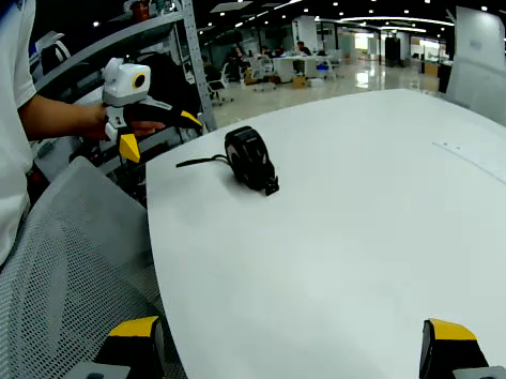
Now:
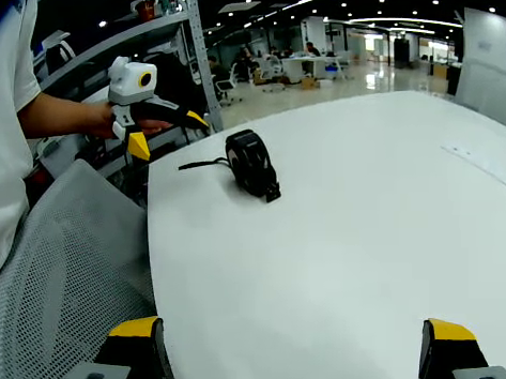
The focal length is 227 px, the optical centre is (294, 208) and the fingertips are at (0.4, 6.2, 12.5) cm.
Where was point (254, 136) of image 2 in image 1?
[253, 132]
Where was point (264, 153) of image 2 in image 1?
[263, 149]
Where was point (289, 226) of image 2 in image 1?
[289, 218]
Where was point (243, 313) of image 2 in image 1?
[242, 310]
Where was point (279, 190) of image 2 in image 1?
[277, 184]
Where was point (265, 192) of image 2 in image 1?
[264, 185]
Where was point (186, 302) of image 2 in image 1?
[188, 297]
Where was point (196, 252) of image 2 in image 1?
[199, 245]
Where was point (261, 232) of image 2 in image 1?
[260, 228]
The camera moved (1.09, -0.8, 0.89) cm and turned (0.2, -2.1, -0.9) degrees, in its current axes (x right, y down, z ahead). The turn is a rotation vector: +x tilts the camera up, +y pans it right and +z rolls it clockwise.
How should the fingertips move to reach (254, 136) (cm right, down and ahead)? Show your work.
Same point in image 1: (253, 132)
Lens distortion: small
Without the rotation = (253, 132) rotated by (-0.2, 2.1, 0.9) degrees = (263, 133)
Parallax in x = 263 − 254 = 9 px, too small to triangulate
Estimated depth ≈ 32.3 cm
Right of the camera ≈ -6.1 cm
Down from the camera ≈ -10.7 cm
Offset = (right, down, depth) − fingertips = (-6.1, -10.7, 32.3) − (0.4, 6.2, 12.5) = (-6.5, -16.9, 19.8) cm
If I closed now, would that point be between the fingertips? no
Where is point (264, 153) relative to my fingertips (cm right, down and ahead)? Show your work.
Same point in image 1: (263, 149)
Lens distortion: small
Without the rotation = (263, 149) rotated by (-0.2, 2.1, 0.9) degrees = (272, 150)
Parallax in x = 272 − 264 = 8 px, too small to triangulate
Estimated depth ≈ 31.7 cm
Right of the camera ≈ -4.3 cm
Down from the camera ≈ -7.9 cm
Offset = (right, down, depth) − fingertips = (-4.3, -7.9, 31.7) − (0.4, 6.2, 12.5) = (-4.7, -14.1, 19.2) cm
If I closed now, would that point be between the fingertips? no
